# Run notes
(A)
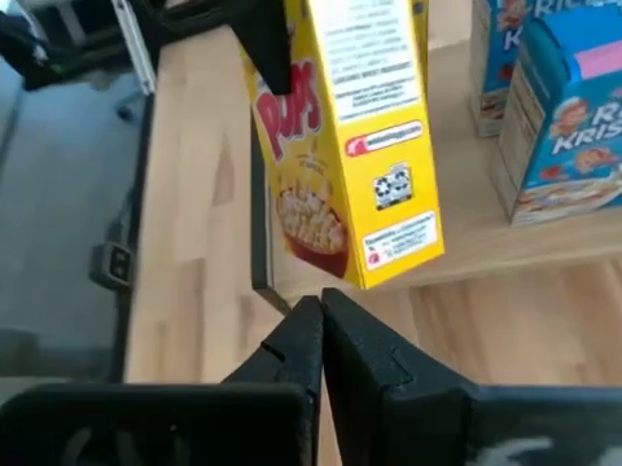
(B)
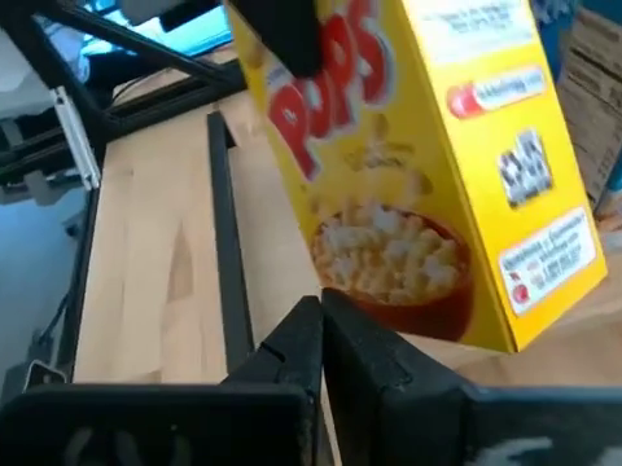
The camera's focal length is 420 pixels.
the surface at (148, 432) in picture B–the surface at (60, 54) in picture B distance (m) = 0.670
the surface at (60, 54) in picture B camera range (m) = 0.552
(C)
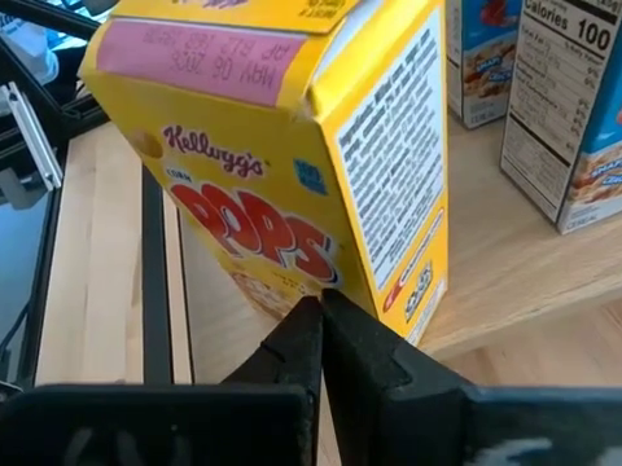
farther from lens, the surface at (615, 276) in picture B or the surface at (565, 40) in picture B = surface at (615, 276) in picture B
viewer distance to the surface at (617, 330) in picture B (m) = 0.321
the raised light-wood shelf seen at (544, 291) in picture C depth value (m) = 0.162
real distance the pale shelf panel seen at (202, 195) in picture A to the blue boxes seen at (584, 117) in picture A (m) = 0.436
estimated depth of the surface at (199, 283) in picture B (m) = 0.434
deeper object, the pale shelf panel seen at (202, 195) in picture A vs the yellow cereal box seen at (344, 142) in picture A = pale shelf panel
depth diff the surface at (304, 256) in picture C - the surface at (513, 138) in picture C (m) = -0.065
